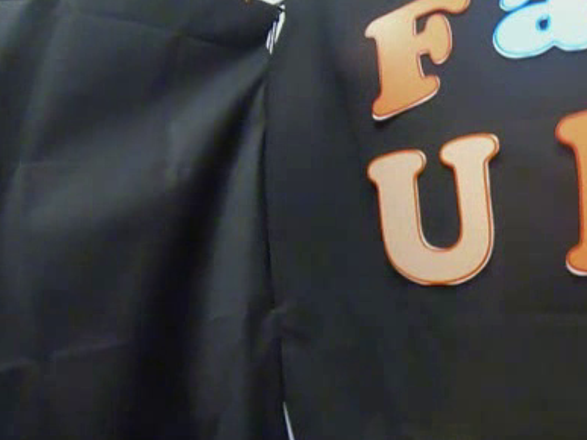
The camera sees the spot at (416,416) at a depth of 93cm.
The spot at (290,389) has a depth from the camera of 113cm.
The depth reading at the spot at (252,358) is 107cm.
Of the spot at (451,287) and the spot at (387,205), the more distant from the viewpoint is the spot at (387,205).
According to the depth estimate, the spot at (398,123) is 105cm from the camera.
